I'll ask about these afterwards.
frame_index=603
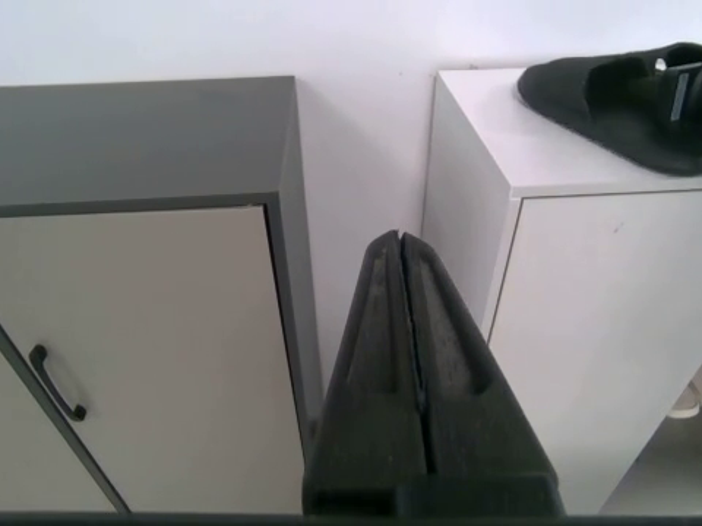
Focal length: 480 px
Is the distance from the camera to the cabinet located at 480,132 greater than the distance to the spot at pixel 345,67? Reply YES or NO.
NO
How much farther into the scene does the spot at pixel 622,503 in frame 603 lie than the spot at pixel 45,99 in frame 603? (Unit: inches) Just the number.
10.7
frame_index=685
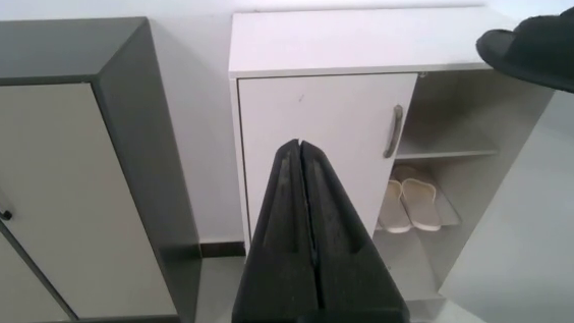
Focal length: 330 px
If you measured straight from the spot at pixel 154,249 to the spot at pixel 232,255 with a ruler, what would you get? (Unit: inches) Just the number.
19.4
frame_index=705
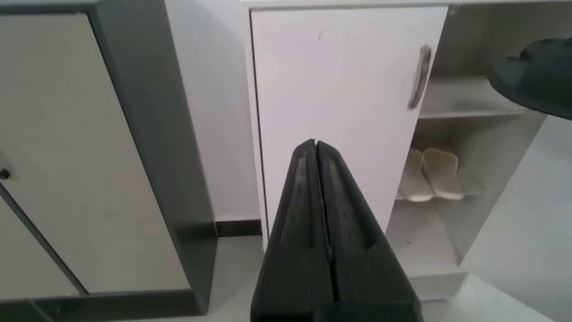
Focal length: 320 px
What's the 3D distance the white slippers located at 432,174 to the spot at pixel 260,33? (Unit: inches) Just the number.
21.4
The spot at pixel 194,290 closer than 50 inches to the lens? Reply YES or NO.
YES
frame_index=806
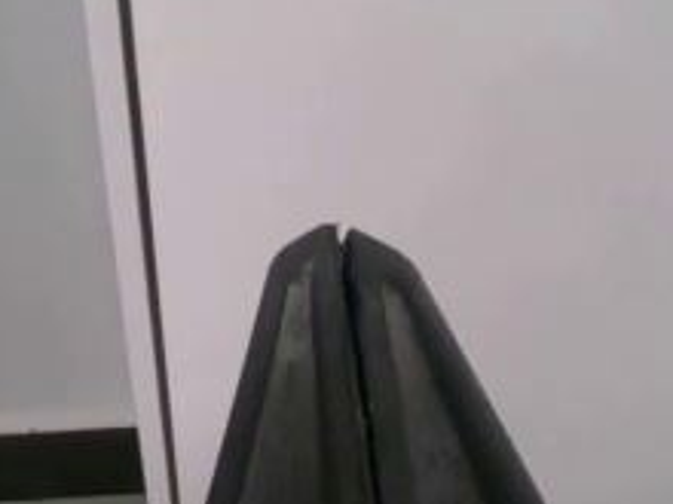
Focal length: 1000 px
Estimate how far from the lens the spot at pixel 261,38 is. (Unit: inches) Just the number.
13.1
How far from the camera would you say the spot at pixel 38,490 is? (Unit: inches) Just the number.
31.7
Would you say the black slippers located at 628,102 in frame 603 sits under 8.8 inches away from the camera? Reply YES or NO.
NO
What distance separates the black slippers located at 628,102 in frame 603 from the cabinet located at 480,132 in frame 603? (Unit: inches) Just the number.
5.6
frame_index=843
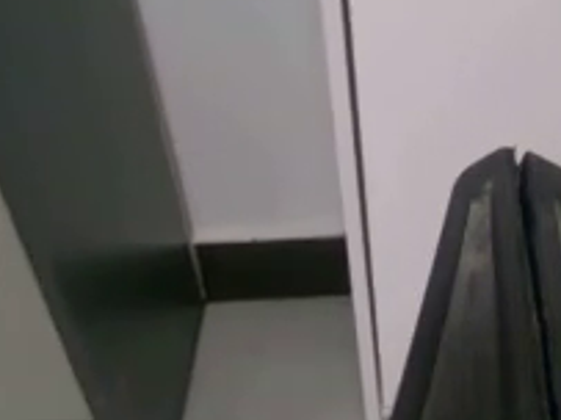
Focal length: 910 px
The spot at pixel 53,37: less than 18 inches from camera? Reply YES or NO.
NO
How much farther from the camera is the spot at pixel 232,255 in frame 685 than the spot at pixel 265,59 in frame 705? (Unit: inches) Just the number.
27.0
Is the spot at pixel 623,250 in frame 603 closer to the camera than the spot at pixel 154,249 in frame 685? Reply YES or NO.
YES
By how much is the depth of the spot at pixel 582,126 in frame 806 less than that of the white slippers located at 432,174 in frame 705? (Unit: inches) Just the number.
15.3
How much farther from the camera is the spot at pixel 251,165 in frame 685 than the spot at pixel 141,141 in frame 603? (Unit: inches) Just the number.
5.2
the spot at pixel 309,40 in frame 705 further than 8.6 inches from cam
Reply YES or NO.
YES
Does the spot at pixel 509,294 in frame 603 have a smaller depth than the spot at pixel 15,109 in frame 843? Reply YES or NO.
YES
